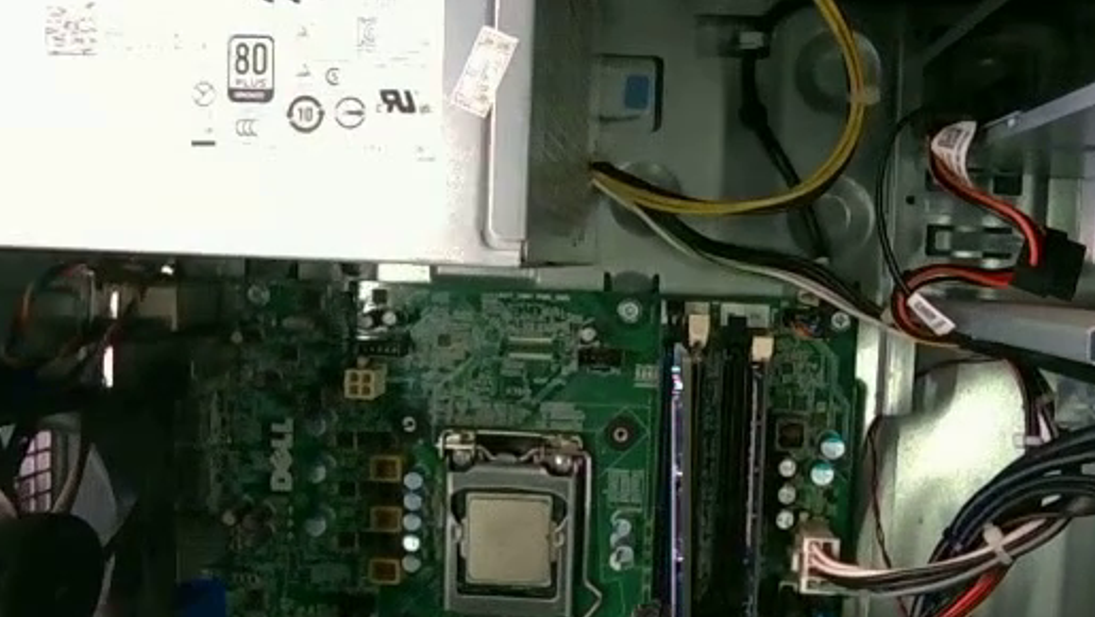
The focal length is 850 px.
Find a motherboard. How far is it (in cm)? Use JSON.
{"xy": [443, 469], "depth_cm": 29.4}
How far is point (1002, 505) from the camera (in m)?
0.240
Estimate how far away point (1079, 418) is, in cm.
24.4
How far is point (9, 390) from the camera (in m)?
0.212
